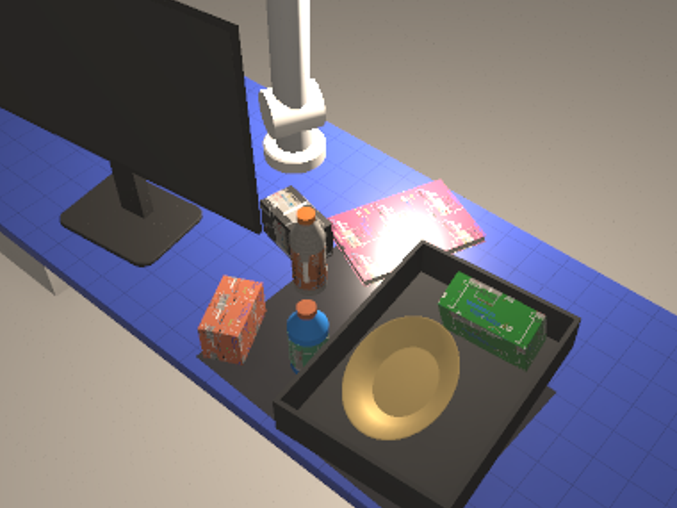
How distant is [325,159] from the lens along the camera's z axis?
176.9 centimetres

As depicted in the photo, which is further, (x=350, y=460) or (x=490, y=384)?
(x=490, y=384)

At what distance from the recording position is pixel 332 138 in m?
1.81

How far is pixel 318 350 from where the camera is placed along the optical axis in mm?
1366

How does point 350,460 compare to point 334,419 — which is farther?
point 334,419

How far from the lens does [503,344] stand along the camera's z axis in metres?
1.37

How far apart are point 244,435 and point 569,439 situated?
1.09m

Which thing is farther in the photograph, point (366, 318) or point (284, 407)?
point (366, 318)

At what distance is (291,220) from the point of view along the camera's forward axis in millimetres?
1544

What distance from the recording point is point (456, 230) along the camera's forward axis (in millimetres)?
1606

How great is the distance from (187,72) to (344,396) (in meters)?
0.52

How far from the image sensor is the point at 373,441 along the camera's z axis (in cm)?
133.0

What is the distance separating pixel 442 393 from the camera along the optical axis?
1255 mm

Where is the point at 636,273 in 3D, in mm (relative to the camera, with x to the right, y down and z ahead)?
(873, 57, 2569)

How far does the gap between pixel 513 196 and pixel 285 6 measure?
1484 millimetres

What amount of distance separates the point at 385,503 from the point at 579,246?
157.6cm

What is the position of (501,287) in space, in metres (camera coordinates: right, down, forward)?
(0.268, 0.055, 1.452)

